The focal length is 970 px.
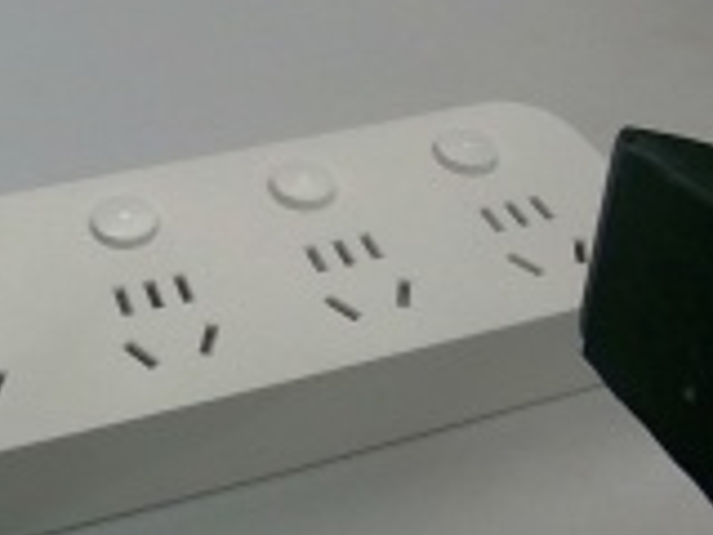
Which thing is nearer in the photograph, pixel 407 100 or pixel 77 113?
pixel 77 113

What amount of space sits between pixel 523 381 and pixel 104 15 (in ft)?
0.63

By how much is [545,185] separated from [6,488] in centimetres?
13.7

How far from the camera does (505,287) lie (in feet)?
0.68

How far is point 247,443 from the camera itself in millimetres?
188

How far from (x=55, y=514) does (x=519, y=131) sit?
143mm

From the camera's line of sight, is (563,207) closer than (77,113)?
Yes

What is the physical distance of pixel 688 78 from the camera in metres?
0.33

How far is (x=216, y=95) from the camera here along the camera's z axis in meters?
0.29

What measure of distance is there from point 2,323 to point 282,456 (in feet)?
0.20

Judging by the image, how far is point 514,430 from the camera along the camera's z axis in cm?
22.0

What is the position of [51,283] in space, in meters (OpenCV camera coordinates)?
(-0.062, 0.003, 0.190)

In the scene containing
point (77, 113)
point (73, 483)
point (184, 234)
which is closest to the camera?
point (73, 483)

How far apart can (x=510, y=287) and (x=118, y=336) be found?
8.1 cm

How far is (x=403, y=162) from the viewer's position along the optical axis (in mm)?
233

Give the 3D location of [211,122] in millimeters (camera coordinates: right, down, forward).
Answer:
(-43, -43, 284)

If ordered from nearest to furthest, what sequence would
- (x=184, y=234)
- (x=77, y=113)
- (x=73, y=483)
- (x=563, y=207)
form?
(x=73, y=483) → (x=184, y=234) → (x=563, y=207) → (x=77, y=113)

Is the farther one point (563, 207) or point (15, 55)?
point (15, 55)

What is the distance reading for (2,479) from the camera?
165 mm

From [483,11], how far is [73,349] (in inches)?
8.86

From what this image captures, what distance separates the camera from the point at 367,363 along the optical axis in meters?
0.19

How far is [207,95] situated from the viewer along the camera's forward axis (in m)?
0.29

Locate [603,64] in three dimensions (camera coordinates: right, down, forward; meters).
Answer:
(0.078, -0.066, 0.334)
